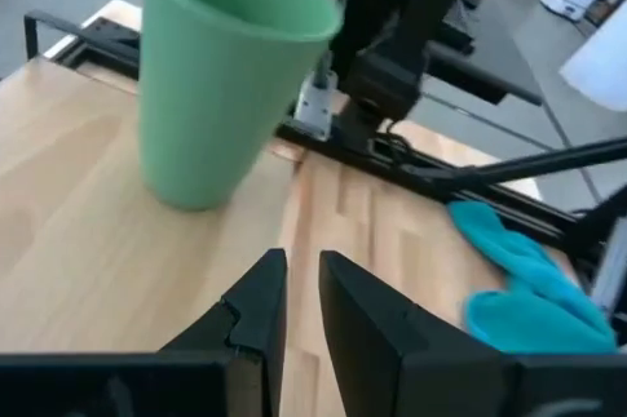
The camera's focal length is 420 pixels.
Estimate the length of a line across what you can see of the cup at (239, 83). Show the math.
Physical size ≈ 7.4 cm
Edges: (138, 83), (301, 83)
Size in pixels = 301 - 138 = 163 px
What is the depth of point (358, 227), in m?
0.495
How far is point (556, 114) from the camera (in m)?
3.000
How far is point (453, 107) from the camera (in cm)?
252.3
